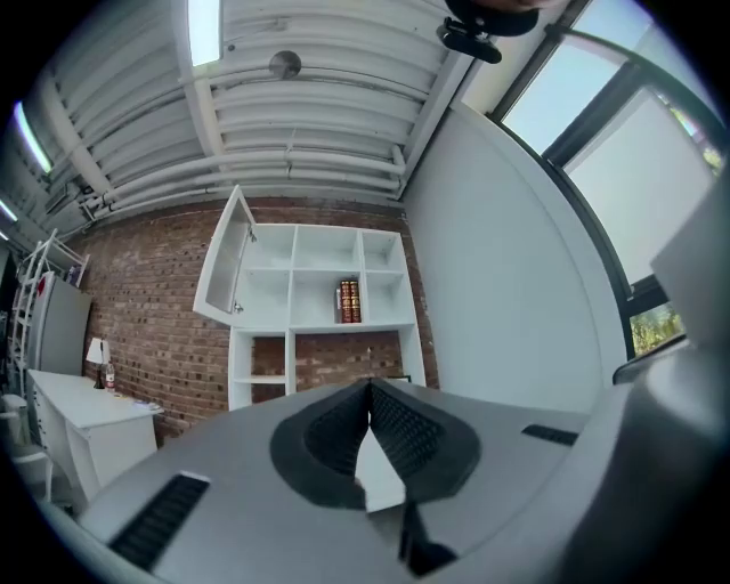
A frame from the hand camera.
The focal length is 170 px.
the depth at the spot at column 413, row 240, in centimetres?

Approximately 160.1 centimetres.

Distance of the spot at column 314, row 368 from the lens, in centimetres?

Approximately 102.6 centimetres.

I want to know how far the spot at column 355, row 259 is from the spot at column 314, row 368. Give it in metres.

Approximately 0.773 metres.

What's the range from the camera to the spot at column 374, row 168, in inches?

Approximately 49.1 inches.

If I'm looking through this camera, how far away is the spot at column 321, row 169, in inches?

Approximately 51.0 inches.

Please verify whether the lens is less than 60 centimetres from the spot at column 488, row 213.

No.

